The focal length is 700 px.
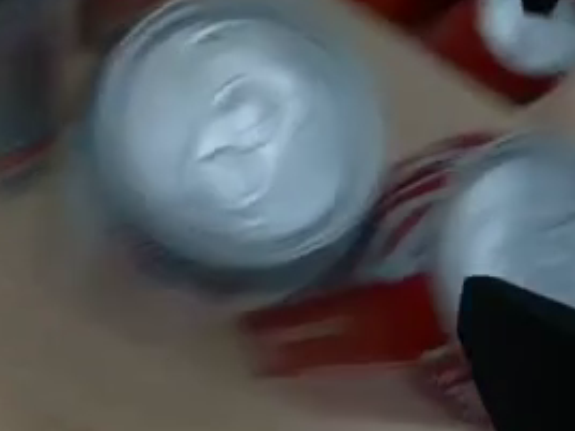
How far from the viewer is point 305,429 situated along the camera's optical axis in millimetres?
241

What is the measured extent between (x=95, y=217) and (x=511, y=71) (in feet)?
0.882

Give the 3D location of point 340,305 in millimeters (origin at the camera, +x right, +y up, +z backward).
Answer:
(11, -20, -163)

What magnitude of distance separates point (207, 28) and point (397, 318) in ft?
0.229

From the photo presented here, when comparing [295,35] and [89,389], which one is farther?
[89,389]

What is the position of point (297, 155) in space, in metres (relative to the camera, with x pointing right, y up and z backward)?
(0.001, 0.011, -0.132)

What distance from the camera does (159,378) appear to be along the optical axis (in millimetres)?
227

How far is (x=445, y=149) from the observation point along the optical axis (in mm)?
152

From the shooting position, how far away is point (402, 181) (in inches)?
5.99

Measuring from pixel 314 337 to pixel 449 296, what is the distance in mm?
53

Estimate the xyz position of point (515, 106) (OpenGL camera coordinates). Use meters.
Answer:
(0.112, 0.055, -0.369)

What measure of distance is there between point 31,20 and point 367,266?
0.085m

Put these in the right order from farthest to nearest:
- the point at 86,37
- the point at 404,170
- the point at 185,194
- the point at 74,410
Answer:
the point at 86,37 → the point at 74,410 → the point at 404,170 → the point at 185,194

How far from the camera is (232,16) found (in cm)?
13.5

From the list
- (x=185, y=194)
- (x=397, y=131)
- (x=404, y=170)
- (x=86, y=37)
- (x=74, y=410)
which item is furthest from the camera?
(x=397, y=131)

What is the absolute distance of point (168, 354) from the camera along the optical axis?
0.755 ft

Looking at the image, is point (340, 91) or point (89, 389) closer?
point (340, 91)

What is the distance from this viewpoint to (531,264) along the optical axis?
142 millimetres

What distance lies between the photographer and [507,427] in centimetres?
10.2

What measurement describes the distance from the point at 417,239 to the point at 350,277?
0.021 metres

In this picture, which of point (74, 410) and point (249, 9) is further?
point (74, 410)

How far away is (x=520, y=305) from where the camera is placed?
99 millimetres

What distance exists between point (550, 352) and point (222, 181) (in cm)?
5.9
